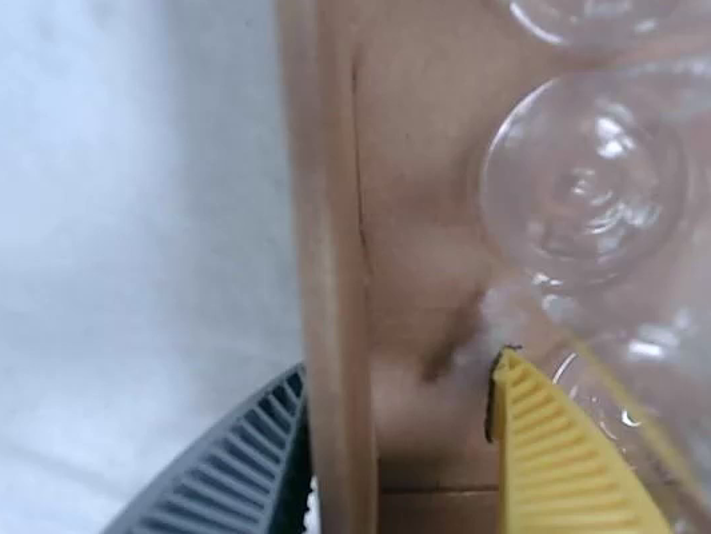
nearer of the surface at (160, 196) and the surface at (628, 515): the surface at (628, 515)
the surface at (602, 402) observed depth: 4.9 inches
the surface at (396, 385) distance from the surface at (544, 318): 1.4 inches
depth to the surface at (544, 318): 4.9 inches
the surface at (22, 469) z-depth: 5.5 inches
distance from camera to the surface at (396, 385): 5.1 inches
dist the surface at (160, 196) to the surface at (628, 515): 4.0 inches
the surface at (22, 469)–the surface at (407, 502) distance: 3.5 inches
